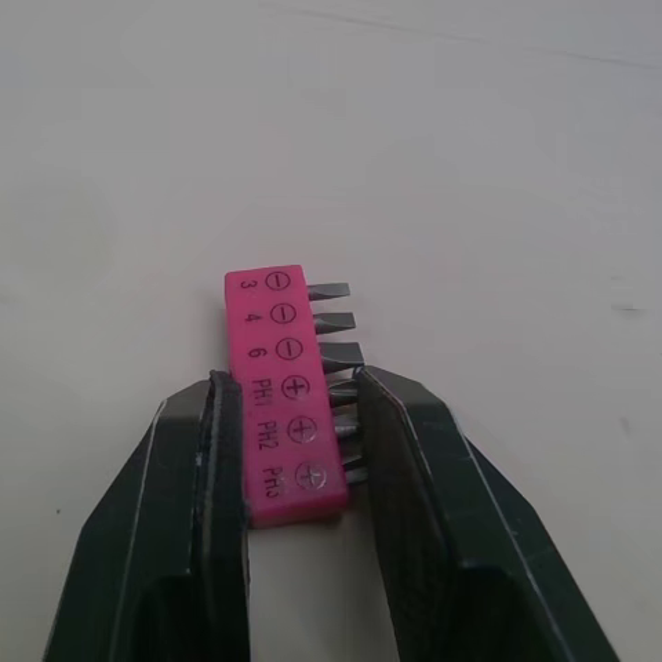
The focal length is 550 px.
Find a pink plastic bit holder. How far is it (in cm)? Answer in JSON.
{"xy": [283, 392], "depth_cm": 9.4}
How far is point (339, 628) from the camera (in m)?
0.082
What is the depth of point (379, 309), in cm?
11.6
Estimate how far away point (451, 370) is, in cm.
10.8
